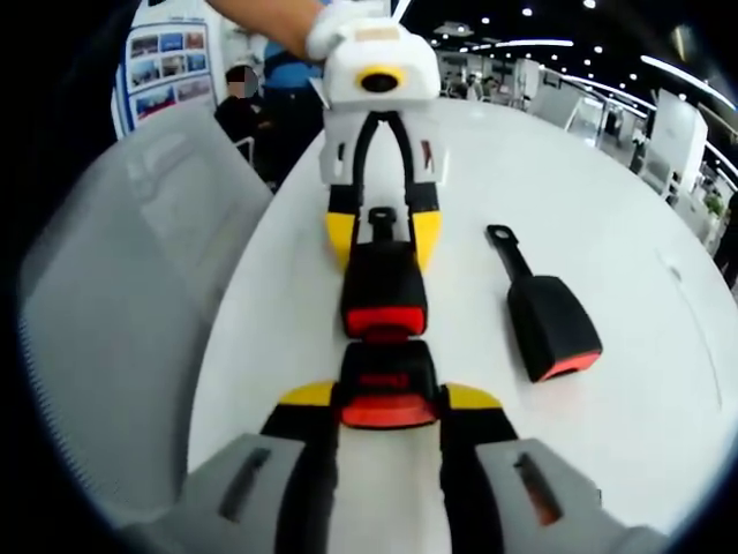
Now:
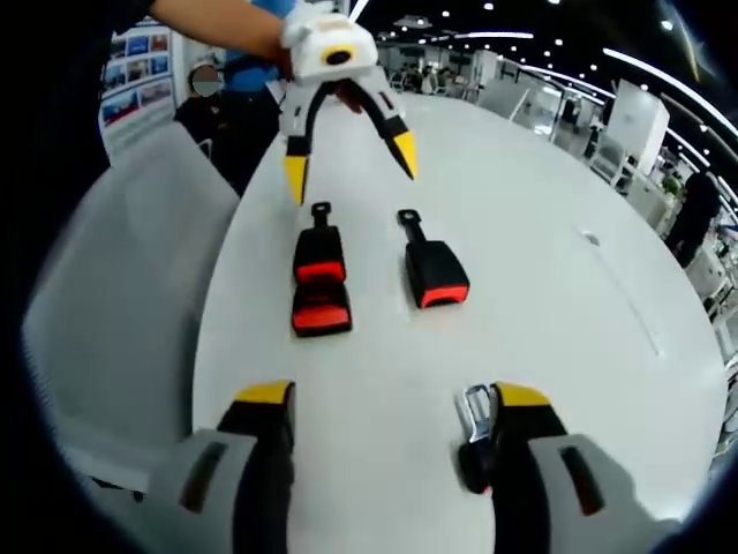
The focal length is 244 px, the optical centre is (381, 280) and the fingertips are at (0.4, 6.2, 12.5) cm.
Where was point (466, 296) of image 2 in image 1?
[593, 362]
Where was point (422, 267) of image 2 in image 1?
[542, 321]
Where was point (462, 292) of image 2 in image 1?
[594, 360]
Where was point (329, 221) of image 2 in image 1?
[395, 234]
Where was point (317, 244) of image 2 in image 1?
[379, 275]
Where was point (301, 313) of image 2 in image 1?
[356, 404]
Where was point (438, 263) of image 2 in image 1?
[561, 315]
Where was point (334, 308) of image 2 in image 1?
[409, 400]
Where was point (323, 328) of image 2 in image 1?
[390, 425]
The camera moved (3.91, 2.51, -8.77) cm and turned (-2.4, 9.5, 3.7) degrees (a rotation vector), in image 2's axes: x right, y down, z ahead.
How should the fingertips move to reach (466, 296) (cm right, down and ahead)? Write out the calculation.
Same point in image 1: (593, 362)
Lens distortion: too large to triangulate
Depth by eye ≈ 22.1 cm
Right of the camera ≈ 8.0 cm
Down from the camera ≈ 1.4 cm
Offset = (right, down, depth) − fingertips = (8.0, 1.4, 22.1) − (0.4, 6.2, 12.5) = (7.6, -4.8, 9.6) cm
Would closing now pinch that exact spot? no
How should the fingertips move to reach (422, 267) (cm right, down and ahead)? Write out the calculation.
Same point in image 1: (542, 321)
Lens distortion: too large to triangulate
Depth by eye ≈ 22.1 cm
Right of the camera = (x − centre x) × depth ÷ focal length = (422 − 381) × 22.1 ÷ 244 = 3.7 cm
Down from the camera = (y − centre y) × depth ÷ focal length = (267 − 280) × 22.1 ÷ 244 = -1.2 cm
Offset = (right, down, depth) − fingertips = (3.7, -1.2, 22.1) − (0.4, 6.2, 12.5) = (3.3, -7.4, 9.6) cm
Would closing now pinch that exact spot? no
